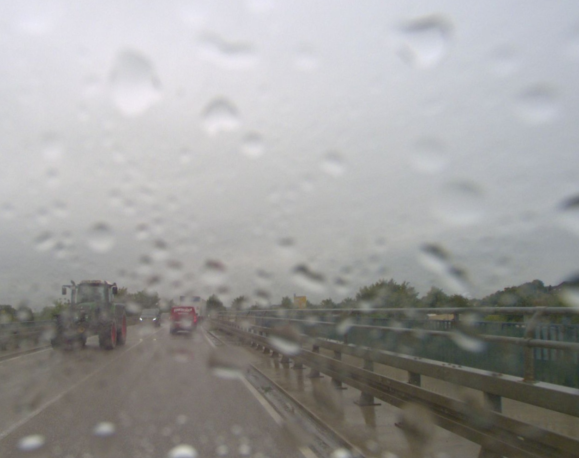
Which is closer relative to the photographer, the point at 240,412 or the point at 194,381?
the point at 240,412

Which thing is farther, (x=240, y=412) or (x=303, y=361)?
(x=303, y=361)

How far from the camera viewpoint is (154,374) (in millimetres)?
9607

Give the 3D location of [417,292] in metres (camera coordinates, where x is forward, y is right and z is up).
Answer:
(75.26, 18.69, -9.98)

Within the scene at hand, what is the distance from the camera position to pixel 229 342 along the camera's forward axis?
18895mm

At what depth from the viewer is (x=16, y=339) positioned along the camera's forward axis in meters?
15.6

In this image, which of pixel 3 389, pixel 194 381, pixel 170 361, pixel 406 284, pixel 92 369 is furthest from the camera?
pixel 406 284

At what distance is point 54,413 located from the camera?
5594 millimetres

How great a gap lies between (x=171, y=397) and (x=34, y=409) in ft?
7.41

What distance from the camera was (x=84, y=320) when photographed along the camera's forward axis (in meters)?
17.0

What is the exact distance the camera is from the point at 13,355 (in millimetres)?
13448

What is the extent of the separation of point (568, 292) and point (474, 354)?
56.3 m

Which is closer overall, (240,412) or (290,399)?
(240,412)

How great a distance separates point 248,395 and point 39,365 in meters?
7.13

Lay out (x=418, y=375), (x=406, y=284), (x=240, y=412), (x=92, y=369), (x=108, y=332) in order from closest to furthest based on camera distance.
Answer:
(x=418, y=375) → (x=240, y=412) → (x=92, y=369) → (x=108, y=332) → (x=406, y=284)

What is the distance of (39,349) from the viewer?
51.2 feet

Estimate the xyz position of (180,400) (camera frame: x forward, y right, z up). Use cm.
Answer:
(670, -173, -269)

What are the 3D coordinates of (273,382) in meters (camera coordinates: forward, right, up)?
(8.57, -0.33, -2.92)

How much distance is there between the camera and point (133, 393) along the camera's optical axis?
24.0 feet

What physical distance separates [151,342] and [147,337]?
197 inches

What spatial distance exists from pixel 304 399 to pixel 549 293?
60.1 metres

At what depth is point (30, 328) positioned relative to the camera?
59.1 feet

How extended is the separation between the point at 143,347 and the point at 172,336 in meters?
11.1
